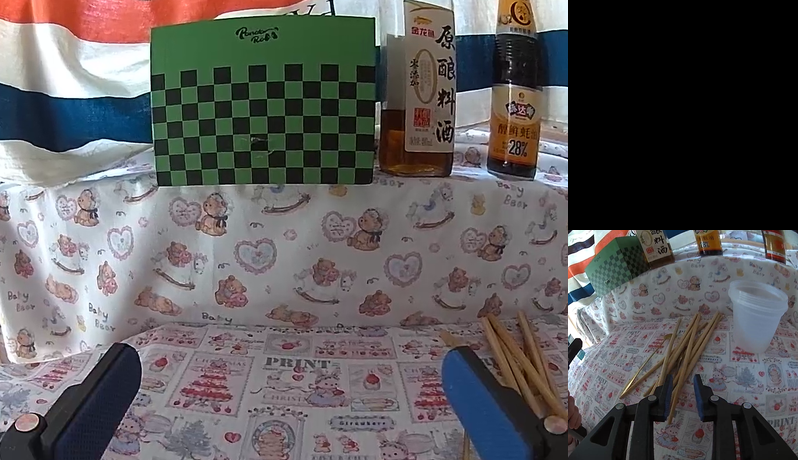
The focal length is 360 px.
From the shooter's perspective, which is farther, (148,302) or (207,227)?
(148,302)

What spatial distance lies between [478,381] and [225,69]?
24.9 cm

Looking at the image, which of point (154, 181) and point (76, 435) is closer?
point (76, 435)

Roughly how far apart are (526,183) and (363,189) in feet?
0.566

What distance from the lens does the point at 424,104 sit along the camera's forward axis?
28.0 cm

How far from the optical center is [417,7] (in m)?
0.251

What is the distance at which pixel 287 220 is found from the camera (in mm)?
299

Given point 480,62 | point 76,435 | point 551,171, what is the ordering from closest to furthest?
point 76,435 < point 480,62 < point 551,171

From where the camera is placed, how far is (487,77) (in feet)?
1.073

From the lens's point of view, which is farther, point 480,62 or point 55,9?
point 480,62

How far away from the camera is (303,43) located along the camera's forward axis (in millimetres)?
236

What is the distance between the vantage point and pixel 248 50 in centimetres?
23.9

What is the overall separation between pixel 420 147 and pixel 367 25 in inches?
4.66

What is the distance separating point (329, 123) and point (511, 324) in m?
0.281

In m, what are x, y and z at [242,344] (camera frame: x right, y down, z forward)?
(-0.039, 0.103, 0.312)

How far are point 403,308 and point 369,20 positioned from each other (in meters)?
0.251

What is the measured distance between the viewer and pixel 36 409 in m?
0.212

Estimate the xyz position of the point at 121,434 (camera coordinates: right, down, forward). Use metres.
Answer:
(-0.111, 0.137, 0.194)

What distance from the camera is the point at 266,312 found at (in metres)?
0.322

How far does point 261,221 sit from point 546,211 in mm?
282

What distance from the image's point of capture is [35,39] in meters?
0.262

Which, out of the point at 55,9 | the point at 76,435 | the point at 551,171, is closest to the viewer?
the point at 76,435

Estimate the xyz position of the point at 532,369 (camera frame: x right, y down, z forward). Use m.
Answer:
(0.203, 0.113, 0.223)
